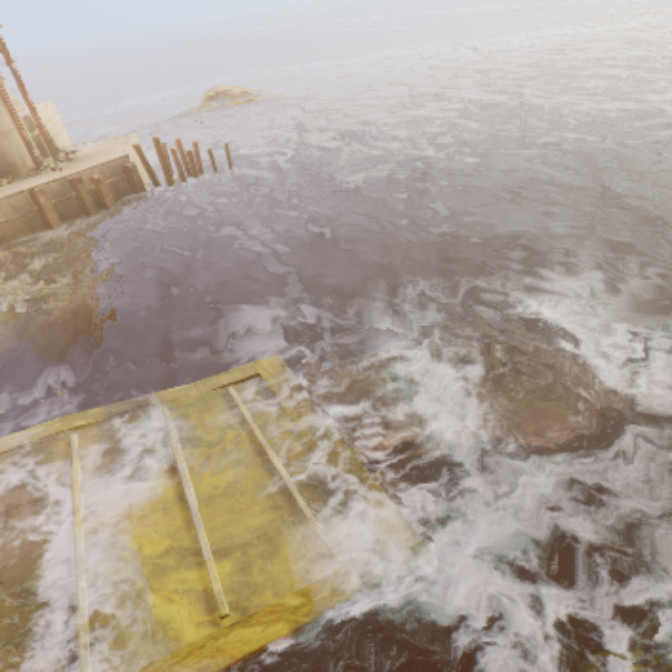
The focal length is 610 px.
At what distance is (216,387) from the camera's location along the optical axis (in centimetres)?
1283

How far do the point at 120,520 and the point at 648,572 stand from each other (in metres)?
7.72

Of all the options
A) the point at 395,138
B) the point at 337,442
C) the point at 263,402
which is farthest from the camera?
the point at 395,138

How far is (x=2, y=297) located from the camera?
71.2 feet

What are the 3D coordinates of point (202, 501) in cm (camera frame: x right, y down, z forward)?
(-201, 259, 957)

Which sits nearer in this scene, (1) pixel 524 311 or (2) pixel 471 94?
(1) pixel 524 311

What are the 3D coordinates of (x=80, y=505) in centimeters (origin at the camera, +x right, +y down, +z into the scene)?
(-389, 270, 997)

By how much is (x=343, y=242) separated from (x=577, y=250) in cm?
804

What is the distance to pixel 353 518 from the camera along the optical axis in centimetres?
850

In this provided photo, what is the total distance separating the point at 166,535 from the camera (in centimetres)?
898

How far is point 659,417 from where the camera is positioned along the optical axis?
980 centimetres

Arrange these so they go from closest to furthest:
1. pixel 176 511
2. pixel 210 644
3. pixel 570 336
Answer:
pixel 210 644 < pixel 176 511 < pixel 570 336

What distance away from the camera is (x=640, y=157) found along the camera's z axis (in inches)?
964

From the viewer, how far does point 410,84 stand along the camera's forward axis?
2149 inches

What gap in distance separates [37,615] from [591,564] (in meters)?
7.30

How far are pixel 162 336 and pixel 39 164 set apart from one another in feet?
48.5

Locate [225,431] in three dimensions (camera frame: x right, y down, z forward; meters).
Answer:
(-1.93, 1.77, 11.33)

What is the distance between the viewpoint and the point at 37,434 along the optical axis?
480 inches

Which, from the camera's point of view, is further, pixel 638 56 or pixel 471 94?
pixel 638 56

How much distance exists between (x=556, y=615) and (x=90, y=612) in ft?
19.6

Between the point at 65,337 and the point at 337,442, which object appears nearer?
the point at 337,442

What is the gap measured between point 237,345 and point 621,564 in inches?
442

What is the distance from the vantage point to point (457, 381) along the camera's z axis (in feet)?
38.4
